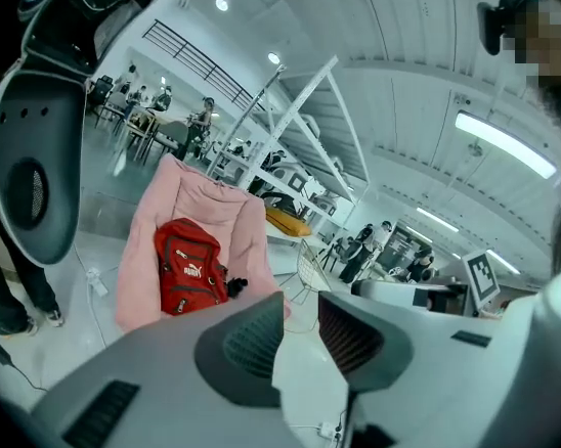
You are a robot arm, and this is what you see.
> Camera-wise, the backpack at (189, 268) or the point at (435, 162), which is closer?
the backpack at (189, 268)
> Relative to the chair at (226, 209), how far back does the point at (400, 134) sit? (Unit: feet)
3.4 feet
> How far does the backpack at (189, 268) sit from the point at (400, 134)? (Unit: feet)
10.2 feet
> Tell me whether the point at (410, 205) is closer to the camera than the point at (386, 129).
no
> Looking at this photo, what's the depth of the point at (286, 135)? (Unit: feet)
4.2 feet
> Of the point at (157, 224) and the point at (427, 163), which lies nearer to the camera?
the point at (157, 224)
